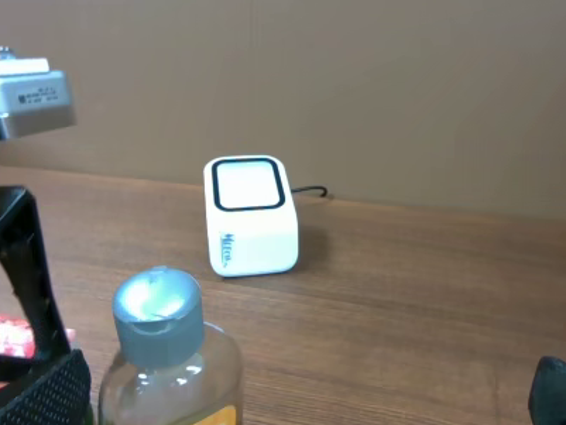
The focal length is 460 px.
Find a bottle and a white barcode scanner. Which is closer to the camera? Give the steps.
Bottle: pixel (171, 383), depth ≈ 16.8 cm
White barcode scanner: pixel (250, 211), depth ≈ 46.4 cm
Compare the depths: 16.8 < 46.4
Answer: bottle
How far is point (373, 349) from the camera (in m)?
0.377
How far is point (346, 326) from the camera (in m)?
0.403
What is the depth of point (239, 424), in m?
0.203
